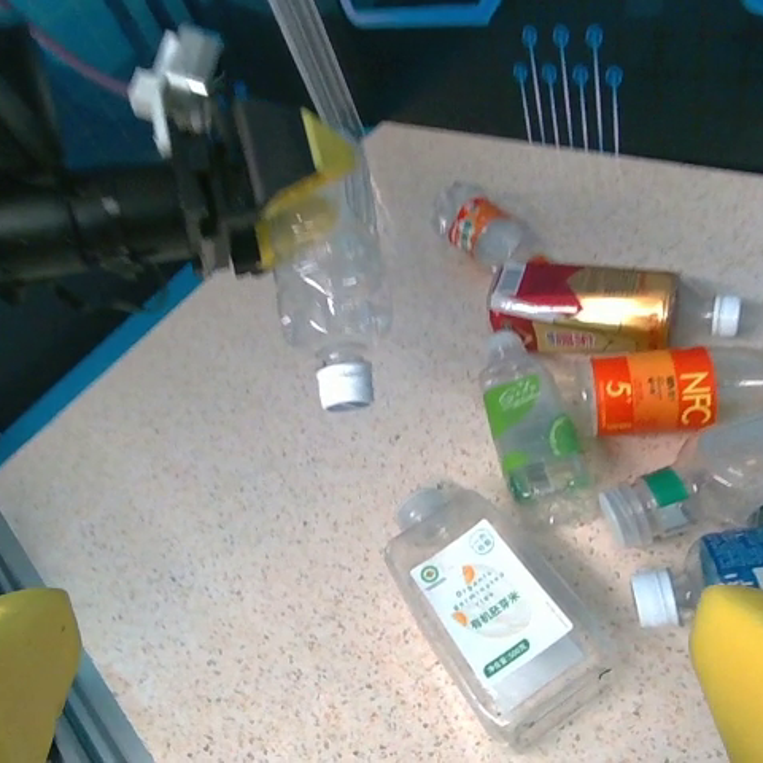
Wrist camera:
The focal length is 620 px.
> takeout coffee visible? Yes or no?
no
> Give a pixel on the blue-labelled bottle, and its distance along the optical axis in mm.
(x=751, y=557), 322 mm
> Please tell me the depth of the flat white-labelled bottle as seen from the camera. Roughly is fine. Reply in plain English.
It's roughly 361 mm from the lens.
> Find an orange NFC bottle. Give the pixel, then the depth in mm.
(x=679, y=391), 407 mm
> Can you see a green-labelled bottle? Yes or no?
yes
